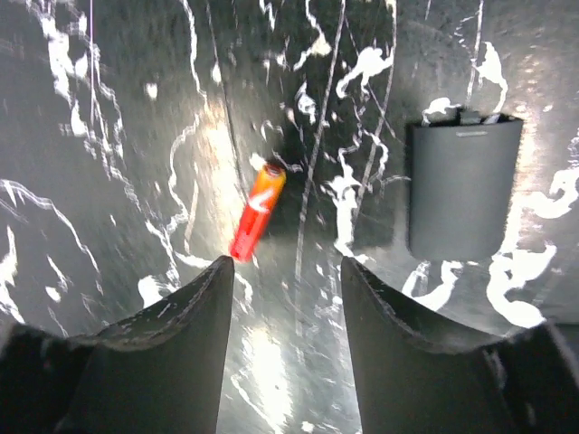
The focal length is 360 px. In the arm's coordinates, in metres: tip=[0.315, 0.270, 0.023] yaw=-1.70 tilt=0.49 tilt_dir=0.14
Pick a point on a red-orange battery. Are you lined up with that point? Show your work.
Red-orange battery: at (270, 181)
Spot straight below the gripper: (293, 252)
Gap right in the picture ≈ -0.009 m
Gap up in the picture ≈ 0.035 m
Picture right, in the arm's axes = (cos(yaw), sin(yaw)) = (cos(-1.70), sin(-1.70)) = (-0.129, -0.992)
Picture up, in the arm's axes = (-sin(yaw), cos(yaw)) = (0.992, -0.129)
Move = gap right · picture right + gap up · picture up = -0.009 · (-0.129, -0.992) + 0.035 · (0.992, -0.129) = (0.036, 0.004) m
New position = tip + move = (0.315, 0.270) + (0.036, 0.004) = (0.351, 0.274) m
Distance to move = √(0.036² + 0.004²) = 0.036 m
Lined up (within 0.02 m)? 0.036 ≥ 0.02, so no
